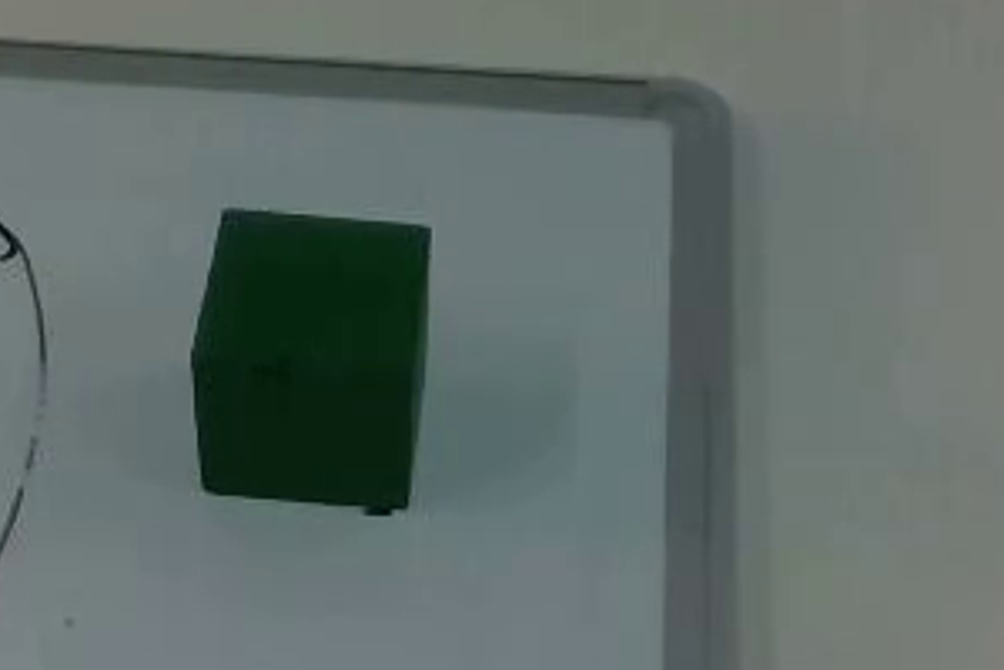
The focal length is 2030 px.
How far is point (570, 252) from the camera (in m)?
0.547
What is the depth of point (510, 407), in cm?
50.8
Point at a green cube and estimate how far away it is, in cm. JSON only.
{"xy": [309, 356], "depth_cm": 44.8}
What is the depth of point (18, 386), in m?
0.511
